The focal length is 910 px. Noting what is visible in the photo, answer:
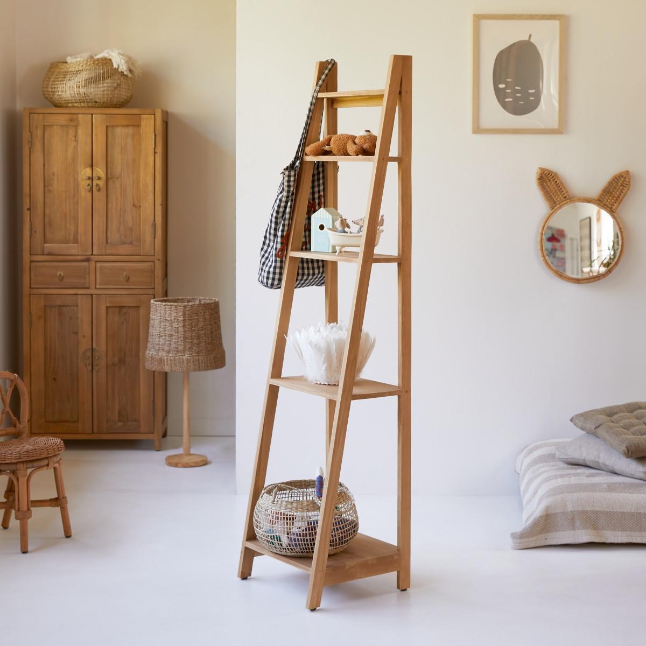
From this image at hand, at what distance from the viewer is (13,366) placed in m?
5.20

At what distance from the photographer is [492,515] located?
155 inches

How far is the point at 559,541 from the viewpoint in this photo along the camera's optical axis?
3479mm

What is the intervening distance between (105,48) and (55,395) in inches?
76.9

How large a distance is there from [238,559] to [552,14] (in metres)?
2.67

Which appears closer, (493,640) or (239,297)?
(493,640)

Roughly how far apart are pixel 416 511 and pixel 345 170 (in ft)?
5.08

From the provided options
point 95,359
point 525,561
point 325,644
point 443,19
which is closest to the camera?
point 325,644

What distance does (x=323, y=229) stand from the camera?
3043 mm

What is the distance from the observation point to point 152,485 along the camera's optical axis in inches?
171

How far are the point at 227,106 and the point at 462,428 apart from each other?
232 cm

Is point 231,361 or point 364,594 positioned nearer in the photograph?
point 364,594

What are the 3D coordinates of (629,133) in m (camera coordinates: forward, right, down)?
(4.07, 1.37, -0.85)

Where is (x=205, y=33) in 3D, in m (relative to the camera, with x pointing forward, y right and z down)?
(5.16, -0.67, -1.64)

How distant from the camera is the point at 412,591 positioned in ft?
10.1

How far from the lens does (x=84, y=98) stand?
479 cm

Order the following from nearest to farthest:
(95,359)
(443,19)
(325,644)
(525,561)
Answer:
(325,644)
(525,561)
(443,19)
(95,359)

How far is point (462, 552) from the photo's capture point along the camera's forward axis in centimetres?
346

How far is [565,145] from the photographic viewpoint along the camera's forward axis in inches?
161

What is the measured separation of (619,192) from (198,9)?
2.58m

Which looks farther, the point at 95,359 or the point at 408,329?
the point at 95,359

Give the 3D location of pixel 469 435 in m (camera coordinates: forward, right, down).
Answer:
(4.21, 0.68, 0.52)

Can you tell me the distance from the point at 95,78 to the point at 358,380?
259 centimetres
